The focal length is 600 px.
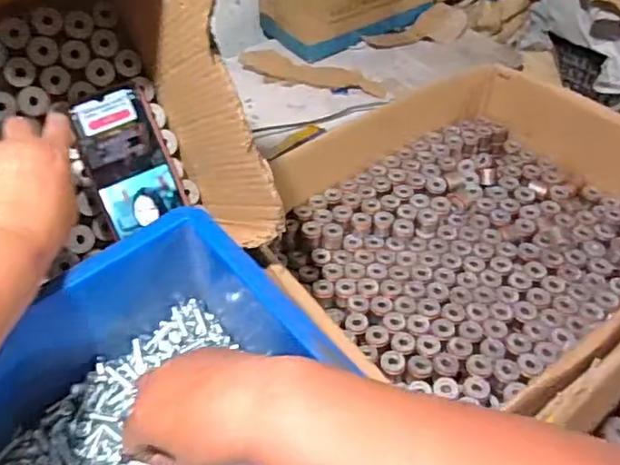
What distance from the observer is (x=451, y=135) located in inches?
31.97

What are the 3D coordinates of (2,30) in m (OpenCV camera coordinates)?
(-0.281, -0.184, 0.516)

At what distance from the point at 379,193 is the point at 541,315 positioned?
0.22m

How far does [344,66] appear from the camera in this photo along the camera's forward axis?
4.124 ft

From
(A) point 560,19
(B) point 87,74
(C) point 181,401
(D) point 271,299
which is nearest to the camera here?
(C) point 181,401

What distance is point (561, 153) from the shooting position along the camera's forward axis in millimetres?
806

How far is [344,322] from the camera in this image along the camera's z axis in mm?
634

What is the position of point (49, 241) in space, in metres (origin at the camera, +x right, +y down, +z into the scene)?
(-0.174, 0.005, 0.390)

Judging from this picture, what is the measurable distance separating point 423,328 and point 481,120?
34.4 cm

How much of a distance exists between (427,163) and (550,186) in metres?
0.15

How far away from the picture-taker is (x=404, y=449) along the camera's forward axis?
0.961ft

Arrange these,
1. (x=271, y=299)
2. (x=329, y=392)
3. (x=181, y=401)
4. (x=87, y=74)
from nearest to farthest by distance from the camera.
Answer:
(x=329, y=392), (x=181, y=401), (x=271, y=299), (x=87, y=74)

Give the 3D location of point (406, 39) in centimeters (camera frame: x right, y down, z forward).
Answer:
(21.5, -43.9, 136.0)

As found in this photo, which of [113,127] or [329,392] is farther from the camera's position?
[113,127]

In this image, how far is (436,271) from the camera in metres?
0.68

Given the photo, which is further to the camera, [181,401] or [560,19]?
[560,19]

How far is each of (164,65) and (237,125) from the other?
13.1cm

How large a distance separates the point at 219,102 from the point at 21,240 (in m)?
0.19

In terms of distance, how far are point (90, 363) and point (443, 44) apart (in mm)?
1141

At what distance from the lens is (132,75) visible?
58.1cm

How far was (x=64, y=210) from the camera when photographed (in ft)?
1.37

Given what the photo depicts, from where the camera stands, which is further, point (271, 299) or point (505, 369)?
point (505, 369)

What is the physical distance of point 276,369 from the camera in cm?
32.9
